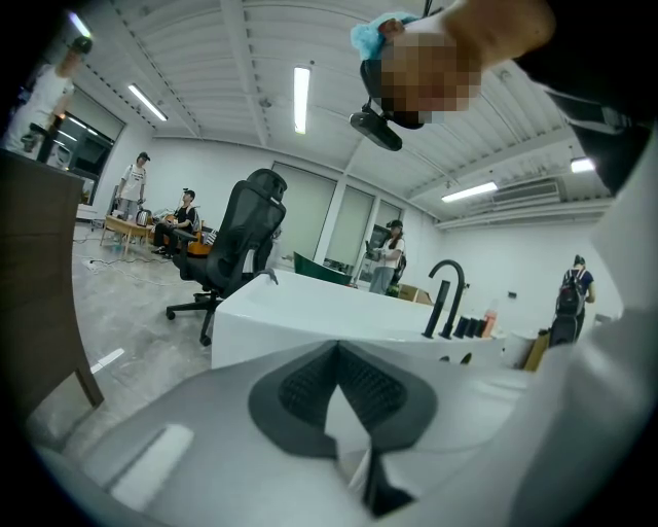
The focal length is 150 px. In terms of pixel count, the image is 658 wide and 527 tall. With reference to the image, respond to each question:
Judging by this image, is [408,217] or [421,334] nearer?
[421,334]

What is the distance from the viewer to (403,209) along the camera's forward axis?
11.863 ft

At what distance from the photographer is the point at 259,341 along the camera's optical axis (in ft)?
0.903

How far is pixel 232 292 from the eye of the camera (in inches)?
32.52

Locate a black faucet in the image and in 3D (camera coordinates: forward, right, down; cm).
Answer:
(444, 292), at (40.5, 33.7, 8.7)

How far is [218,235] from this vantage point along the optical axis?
72.8 cm

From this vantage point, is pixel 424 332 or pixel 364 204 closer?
pixel 424 332

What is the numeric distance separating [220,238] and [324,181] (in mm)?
3086

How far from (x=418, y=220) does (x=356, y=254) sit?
1.938m

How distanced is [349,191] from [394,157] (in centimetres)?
126.9

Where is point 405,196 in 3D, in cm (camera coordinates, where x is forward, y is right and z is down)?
(336.0, 175.2, -164.1)

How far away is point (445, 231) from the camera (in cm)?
377.9

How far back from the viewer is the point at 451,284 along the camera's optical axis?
10.653ft

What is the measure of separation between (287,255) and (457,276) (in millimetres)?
3996

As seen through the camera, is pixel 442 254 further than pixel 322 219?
Yes

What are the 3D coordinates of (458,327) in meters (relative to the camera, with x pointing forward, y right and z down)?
(0.473, 0.478, 0.243)

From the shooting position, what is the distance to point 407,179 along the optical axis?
2.887m

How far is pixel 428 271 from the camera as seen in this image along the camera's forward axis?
3.808 m

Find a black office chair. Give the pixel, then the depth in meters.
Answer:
[231,247], 0.813 meters
